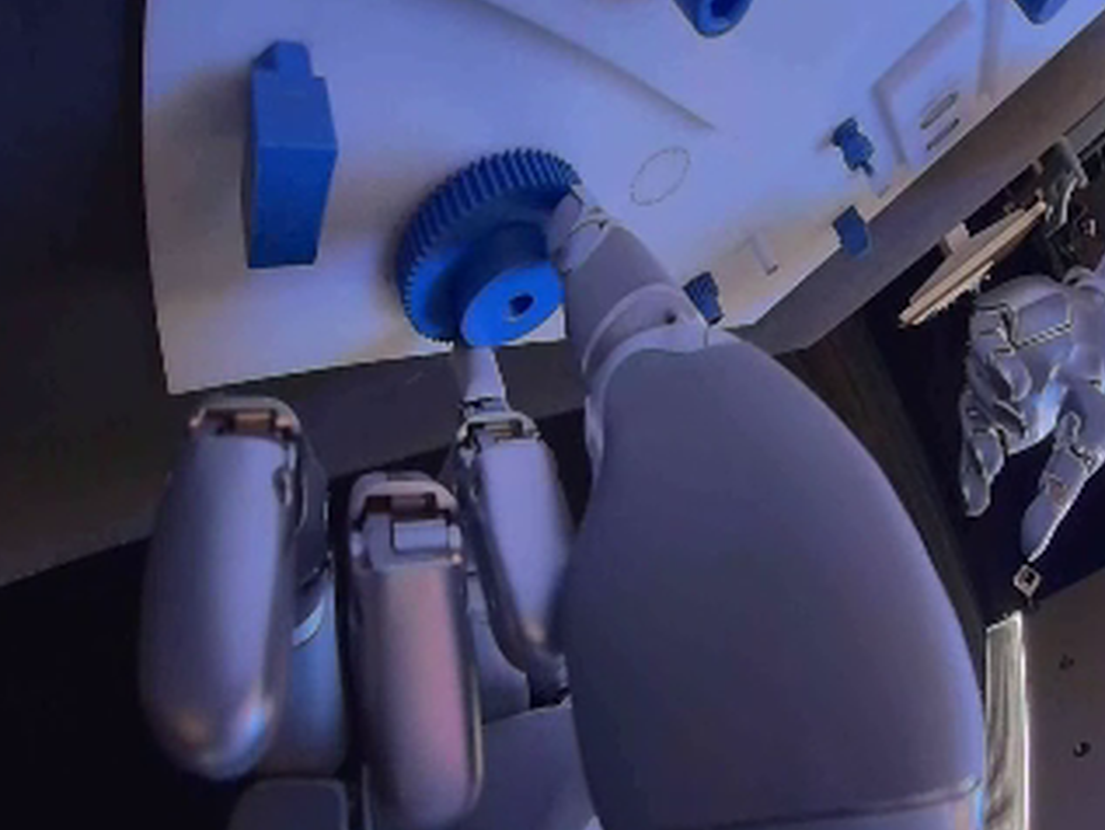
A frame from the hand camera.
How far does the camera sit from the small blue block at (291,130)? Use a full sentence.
The small blue block at (291,130) lies at roughly 5.1 cm from the camera.
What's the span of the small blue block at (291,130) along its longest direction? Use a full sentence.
The overall length of the small blue block at (291,130) works out to 3.0 cm.
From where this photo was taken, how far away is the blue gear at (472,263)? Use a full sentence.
The blue gear at (472,263) sits 11.2 cm from the camera.
